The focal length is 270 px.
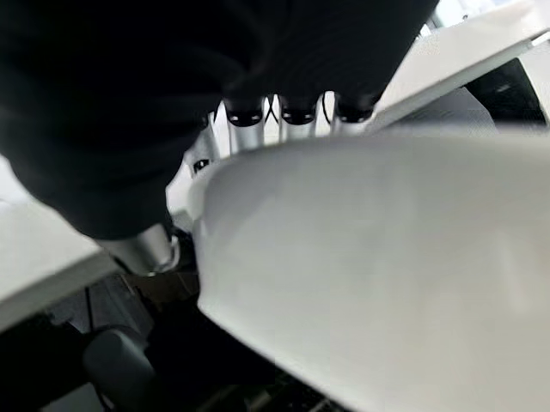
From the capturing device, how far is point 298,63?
65mm

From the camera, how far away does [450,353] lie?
74 mm

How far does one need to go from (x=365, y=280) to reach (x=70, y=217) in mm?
87

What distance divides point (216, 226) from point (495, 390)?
0.096 meters

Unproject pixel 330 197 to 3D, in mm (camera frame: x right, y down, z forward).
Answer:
(22, -7, 85)

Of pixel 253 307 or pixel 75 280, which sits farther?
pixel 75 280

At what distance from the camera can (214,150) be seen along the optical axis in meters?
0.128

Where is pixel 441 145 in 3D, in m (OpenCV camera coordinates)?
(0.047, -0.019, 0.071)

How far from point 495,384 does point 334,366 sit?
4.3 cm

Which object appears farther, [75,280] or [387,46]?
[75,280]

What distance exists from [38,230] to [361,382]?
0.154m

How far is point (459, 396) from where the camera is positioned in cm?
7.4

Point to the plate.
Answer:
(387,258)

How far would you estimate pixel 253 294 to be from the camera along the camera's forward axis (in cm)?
10.3

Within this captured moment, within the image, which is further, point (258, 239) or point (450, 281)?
point (258, 239)

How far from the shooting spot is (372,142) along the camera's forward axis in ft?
0.257

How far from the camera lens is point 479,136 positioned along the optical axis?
6.7 cm

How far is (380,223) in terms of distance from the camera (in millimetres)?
81
